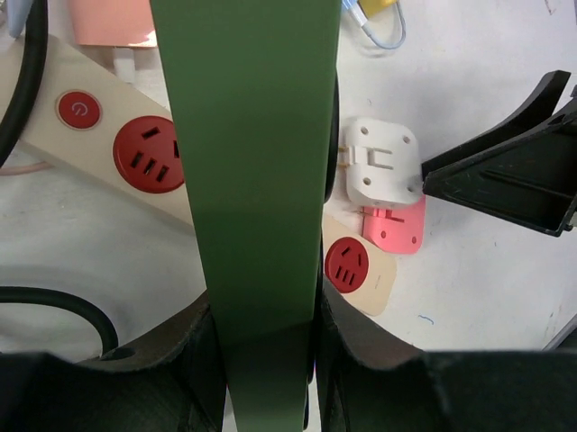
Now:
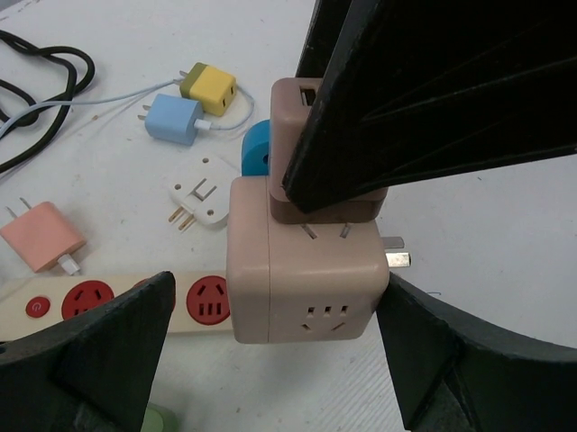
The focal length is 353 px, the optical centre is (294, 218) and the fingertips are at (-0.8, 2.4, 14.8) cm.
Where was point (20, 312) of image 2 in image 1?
[48, 102]
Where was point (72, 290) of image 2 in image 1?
[142, 118]
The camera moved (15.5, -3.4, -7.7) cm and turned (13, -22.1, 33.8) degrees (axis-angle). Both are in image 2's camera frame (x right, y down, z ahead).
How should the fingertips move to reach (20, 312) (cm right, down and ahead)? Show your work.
Same point in image 1: (48, 102)
Lens distortion: small
Without the rotation = (48, 102) rotated by (-13, 22.1, -33.8) degrees = (212, 287)
Parallax in x = 212 - 20 = 192 px
Pixels from centre = 212 - 294 = -82 px
Depth = (focal length * move right - pixels from centre * move ahead) / parallax = (353 * 15.5 - (-82) * (-7.7)) / 192 = (5471.5 - 631.4) / 192 = 4840.1 / 192 = 25.2 cm
Right of the camera ≈ -19.9 cm
Down from the camera ≈ 6.8 cm
Offset = (right, down, depth) - fingertips = (-19.9, 6.8, 25.2) - (-0.8, 2.4, 14.8) = (-19.1, 4.4, 10.4) cm
Between the fingers? no
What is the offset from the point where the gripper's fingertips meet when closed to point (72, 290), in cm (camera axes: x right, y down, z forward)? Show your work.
Same point in image 1: (142, 118)
Lens distortion: small
Without the rotation = (142, 118) rotated by (-13, 22.1, -33.8) degrees = (277, 255)
Parallax in x = 277 - 72 = 205 px
Pixels from centre = 277 - 294 = -17 px
Depth = (focal length * move right - pixels from centre * move ahead) / parallax = (353 * 15.5 - (-17) * (-7.7)) / 205 = (5471.5 - 130.9) / 205 = 5340.6 / 205 = 26.1 cm
Right of the camera ≈ -16.7 cm
Down from the camera ≈ 5.3 cm
Offset = (right, down, depth) - fingertips = (-16.7, 5.3, 26.1) - (-0.8, 2.4, 14.8) = (-15.9, 2.9, 11.3) cm
Between the fingers? no
